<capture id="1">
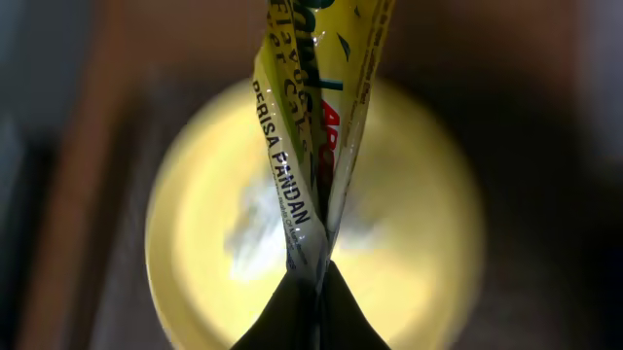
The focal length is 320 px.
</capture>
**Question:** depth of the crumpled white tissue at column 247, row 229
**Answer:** 20 centimeters.

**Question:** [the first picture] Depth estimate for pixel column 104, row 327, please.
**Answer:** 21 centimeters or so.

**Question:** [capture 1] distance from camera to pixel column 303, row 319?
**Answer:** 6 centimeters from the camera.

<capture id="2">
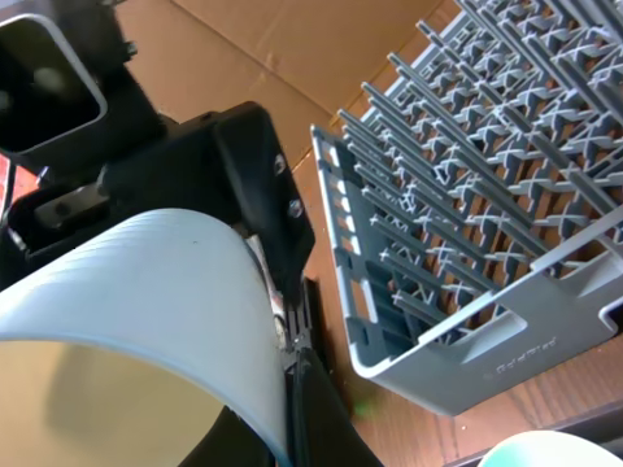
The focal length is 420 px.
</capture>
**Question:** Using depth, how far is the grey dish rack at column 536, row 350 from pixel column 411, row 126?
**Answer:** Estimated: 35 centimeters.

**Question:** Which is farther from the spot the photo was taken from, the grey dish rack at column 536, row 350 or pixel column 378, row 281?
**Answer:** It's pixel column 378, row 281.

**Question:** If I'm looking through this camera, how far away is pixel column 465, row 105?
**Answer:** Its depth is about 55 centimeters.

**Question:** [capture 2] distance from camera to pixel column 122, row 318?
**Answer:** About 6 centimeters from the camera.

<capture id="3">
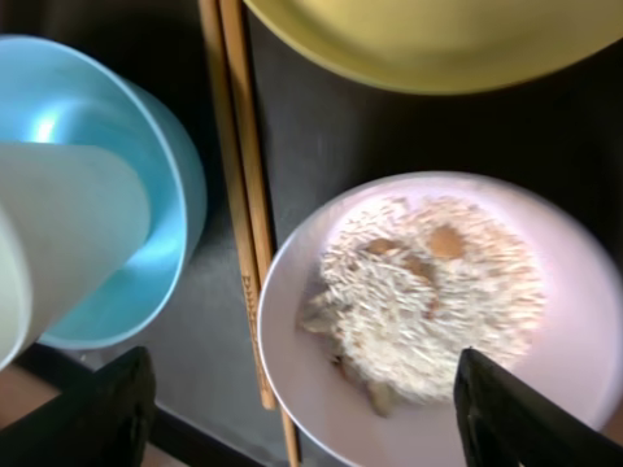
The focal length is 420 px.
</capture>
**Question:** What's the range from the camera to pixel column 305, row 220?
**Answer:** About 19 centimeters.

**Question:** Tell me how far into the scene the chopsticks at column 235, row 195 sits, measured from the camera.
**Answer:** The camera is 19 centimeters from the chopsticks at column 235, row 195.

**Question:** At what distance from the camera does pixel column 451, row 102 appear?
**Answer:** It's 16 centimeters away.

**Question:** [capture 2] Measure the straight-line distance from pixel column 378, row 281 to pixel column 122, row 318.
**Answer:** Approximately 41 centimeters.

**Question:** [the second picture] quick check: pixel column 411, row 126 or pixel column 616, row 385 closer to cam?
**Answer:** It's pixel column 616, row 385.

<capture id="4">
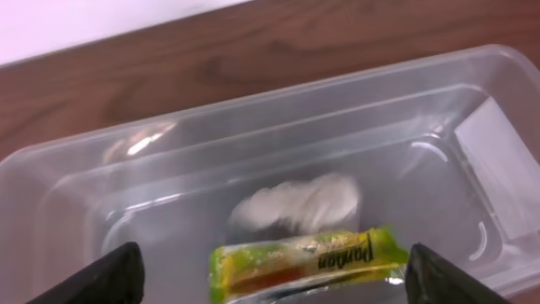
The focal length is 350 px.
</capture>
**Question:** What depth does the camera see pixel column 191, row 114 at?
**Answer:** About 20 centimeters.

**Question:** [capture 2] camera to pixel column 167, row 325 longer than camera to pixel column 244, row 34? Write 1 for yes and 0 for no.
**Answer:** 0

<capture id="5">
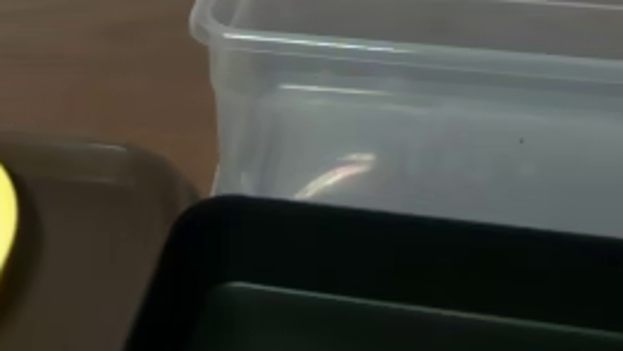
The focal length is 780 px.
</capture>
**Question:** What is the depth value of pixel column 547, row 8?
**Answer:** Roughly 41 centimeters from the viewpoint.

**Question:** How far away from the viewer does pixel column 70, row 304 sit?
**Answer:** I'd estimate 32 centimeters.

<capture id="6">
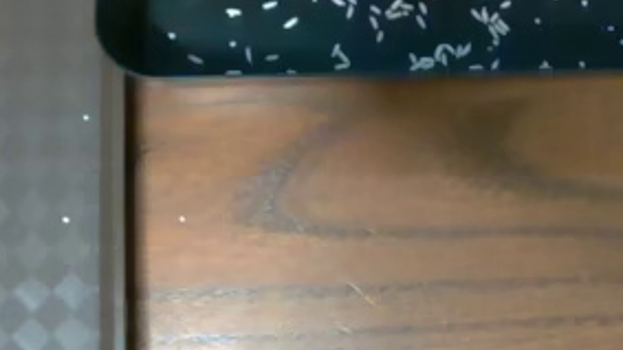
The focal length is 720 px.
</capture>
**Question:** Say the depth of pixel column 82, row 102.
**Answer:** I'd estimate 31 centimeters.

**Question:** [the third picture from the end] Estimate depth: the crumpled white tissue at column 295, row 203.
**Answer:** I'd say 26 centimeters.

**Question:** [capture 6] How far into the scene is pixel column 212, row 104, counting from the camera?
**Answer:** I'd estimate 31 centimeters.

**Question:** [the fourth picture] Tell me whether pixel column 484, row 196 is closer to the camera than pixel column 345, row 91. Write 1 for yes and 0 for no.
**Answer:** 0

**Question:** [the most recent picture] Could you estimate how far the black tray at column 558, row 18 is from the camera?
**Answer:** About 30 centimeters from the camera.

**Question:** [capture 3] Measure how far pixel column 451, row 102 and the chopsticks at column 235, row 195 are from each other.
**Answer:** Approximately 10 centimeters.

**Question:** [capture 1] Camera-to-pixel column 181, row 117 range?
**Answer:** Estimated at 23 centimeters.

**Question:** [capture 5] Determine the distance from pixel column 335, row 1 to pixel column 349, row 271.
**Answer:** About 15 centimeters.

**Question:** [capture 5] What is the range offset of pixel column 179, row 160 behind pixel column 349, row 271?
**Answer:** It's 8 centimeters deeper.

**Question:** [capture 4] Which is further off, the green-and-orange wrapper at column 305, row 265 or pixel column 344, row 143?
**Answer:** That would be pixel column 344, row 143.

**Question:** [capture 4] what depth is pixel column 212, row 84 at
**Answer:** 33 centimeters or so.

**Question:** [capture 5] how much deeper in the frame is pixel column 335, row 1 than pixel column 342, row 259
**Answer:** My estimate is 8 centimeters.

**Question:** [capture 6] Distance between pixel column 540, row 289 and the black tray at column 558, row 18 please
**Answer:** It's about 11 centimeters.

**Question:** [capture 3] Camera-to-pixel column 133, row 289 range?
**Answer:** Roughly 19 centimeters from the viewpoint.

